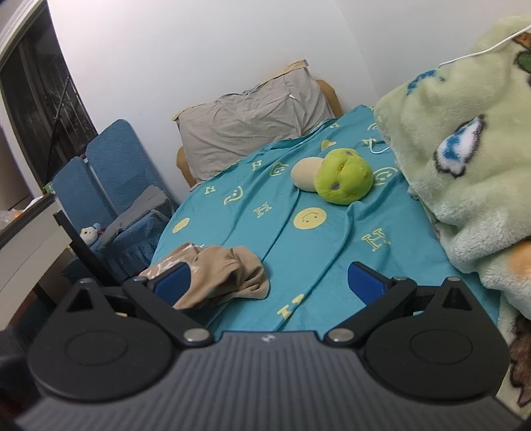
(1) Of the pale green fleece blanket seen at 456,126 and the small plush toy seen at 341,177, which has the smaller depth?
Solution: pale green fleece blanket
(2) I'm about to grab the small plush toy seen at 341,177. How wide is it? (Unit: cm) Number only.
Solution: 10.4
